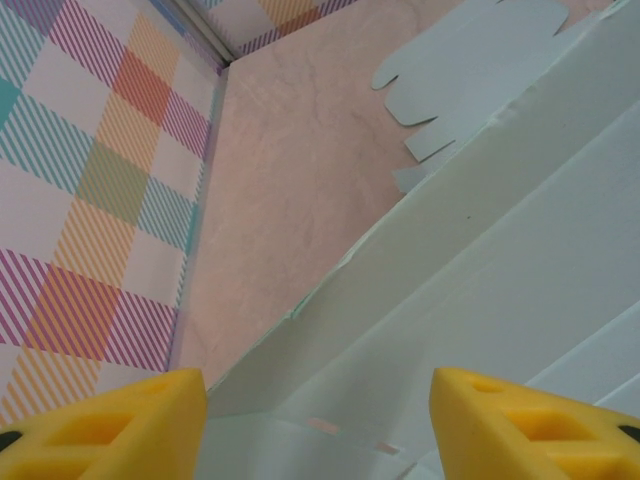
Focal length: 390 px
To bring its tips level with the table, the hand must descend 278 millimetres.
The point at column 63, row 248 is 159 millimetres above the table.
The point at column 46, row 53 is 248 millimetres above the table.
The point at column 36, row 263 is 180 millimetres above the table.
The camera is 365 millimetres above the table.
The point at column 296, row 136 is 0 millimetres above the table.
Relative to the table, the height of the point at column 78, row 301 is 126 millimetres.
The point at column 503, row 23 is 0 millimetres above the table.
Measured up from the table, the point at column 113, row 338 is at 72 millimetres.
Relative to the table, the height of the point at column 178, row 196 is 22 millimetres.
